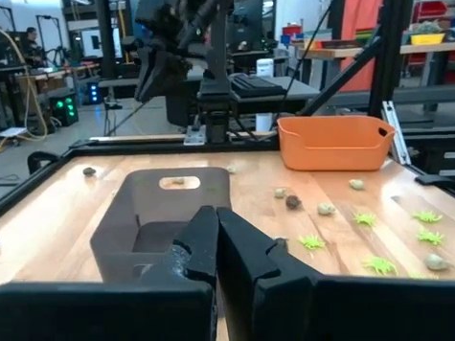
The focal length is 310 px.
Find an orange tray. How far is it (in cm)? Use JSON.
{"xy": [333, 140], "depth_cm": 69.5}
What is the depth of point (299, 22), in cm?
417.1
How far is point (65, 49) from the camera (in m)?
4.69
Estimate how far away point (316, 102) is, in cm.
69.9
